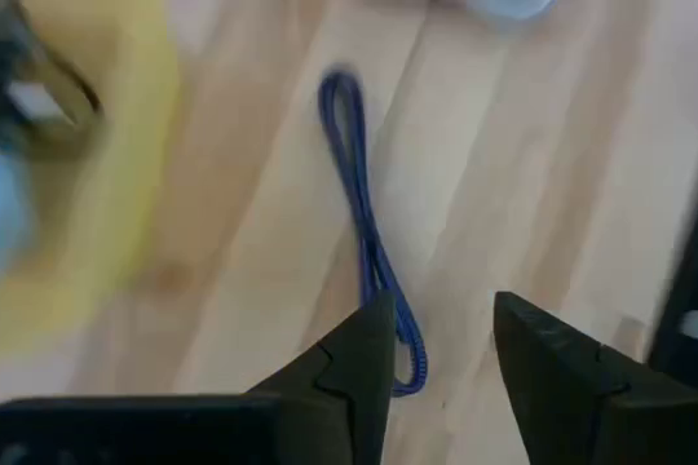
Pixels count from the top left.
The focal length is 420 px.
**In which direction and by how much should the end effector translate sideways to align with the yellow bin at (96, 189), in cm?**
14.5 to the left

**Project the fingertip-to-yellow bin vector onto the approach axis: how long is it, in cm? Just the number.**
7.7

